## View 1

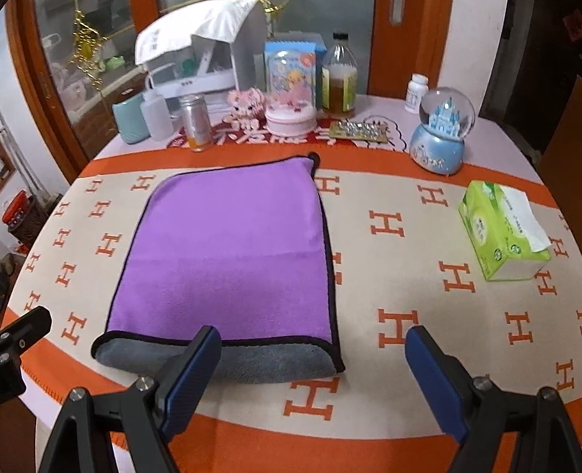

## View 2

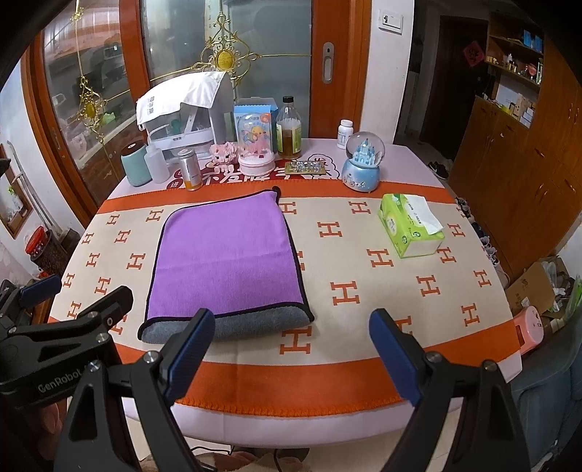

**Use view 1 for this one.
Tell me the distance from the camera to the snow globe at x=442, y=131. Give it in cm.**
37.1

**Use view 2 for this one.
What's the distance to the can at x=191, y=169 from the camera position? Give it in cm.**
51.9

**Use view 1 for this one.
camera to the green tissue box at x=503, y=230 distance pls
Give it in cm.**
25.3

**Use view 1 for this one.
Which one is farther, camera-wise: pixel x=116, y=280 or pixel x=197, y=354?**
pixel x=116, y=280

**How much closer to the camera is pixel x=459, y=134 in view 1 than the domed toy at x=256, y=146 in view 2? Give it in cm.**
20.8

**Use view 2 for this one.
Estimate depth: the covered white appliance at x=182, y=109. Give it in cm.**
52.9

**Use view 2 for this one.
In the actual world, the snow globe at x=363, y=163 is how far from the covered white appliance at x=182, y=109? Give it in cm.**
56.7

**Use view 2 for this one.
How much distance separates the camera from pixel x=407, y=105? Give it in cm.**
244.7

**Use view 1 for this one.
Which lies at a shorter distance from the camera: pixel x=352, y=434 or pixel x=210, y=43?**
pixel x=352, y=434

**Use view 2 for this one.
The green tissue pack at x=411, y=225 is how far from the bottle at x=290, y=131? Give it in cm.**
42.6

